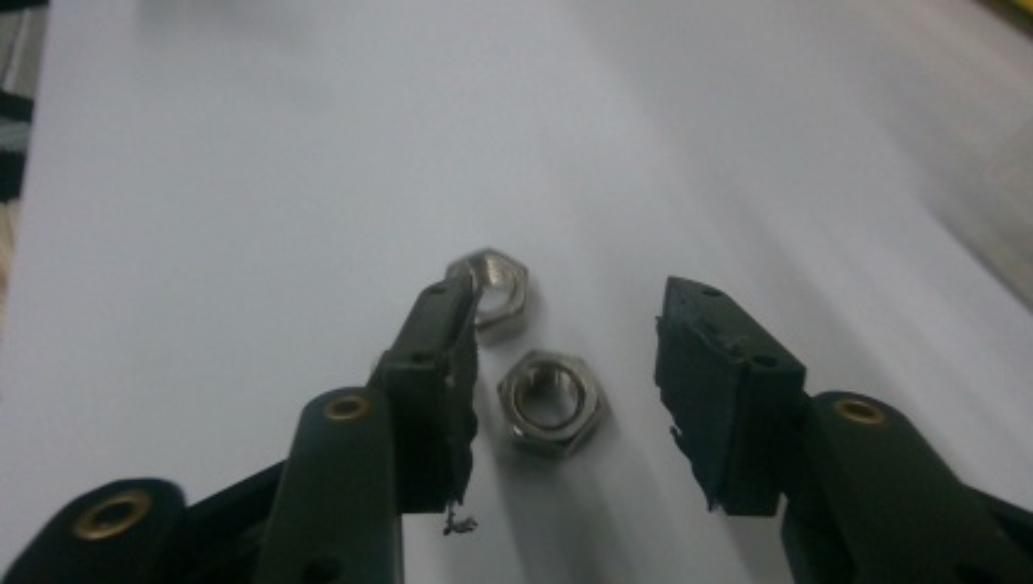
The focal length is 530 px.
Give your best guess for how wide the nut at (546, 371) is. (Unit: cm) Use a full sentence. Edge to edge, the nut at (546, 371) spans 2.4 cm.
Depth reading at the nut at (546, 371), in cm? Use a full sentence. From the lens, the nut at (546, 371) is about 12.8 cm away.
